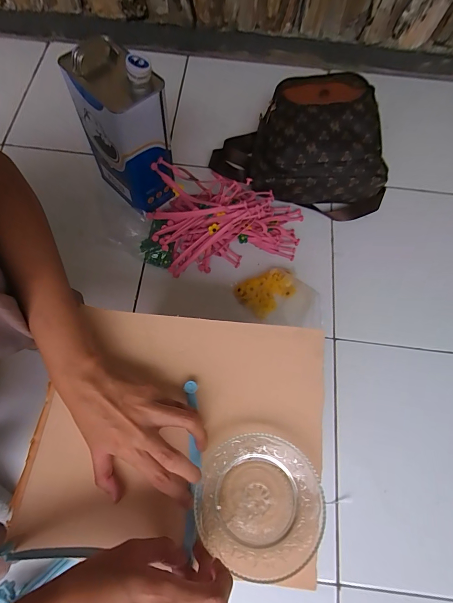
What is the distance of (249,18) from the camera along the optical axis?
2.688 ft

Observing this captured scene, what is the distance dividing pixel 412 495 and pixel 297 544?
0.393 metres

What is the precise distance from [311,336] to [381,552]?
16.52 inches

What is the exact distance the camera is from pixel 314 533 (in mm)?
265

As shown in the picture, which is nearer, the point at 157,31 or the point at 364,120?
the point at 364,120

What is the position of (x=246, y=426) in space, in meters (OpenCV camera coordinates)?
(0.020, 0.129, 0.310)

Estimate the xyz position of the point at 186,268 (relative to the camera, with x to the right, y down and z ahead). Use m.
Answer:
(-0.084, -0.064, 0.642)

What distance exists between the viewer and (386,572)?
1.531ft

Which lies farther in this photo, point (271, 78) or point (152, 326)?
point (271, 78)

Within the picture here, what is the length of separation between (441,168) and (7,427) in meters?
1.514

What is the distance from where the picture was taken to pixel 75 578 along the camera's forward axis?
19.5 cm

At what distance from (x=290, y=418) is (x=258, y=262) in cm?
40.3

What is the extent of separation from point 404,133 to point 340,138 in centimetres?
67.8

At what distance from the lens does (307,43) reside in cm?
85.7

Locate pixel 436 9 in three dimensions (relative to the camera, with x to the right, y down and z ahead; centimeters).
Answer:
(47.3, -65.8, 79.1)

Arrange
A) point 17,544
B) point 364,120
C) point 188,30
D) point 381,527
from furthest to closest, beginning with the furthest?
point 188,30
point 364,120
point 381,527
point 17,544

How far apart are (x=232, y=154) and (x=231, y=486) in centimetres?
68.7

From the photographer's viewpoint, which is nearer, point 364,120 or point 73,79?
point 73,79

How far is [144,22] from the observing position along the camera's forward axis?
83.7 cm

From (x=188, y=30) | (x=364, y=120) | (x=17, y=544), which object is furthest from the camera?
(x=188, y=30)

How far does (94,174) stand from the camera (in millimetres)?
731

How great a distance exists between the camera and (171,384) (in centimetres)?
32.2

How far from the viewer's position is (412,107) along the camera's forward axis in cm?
101.4
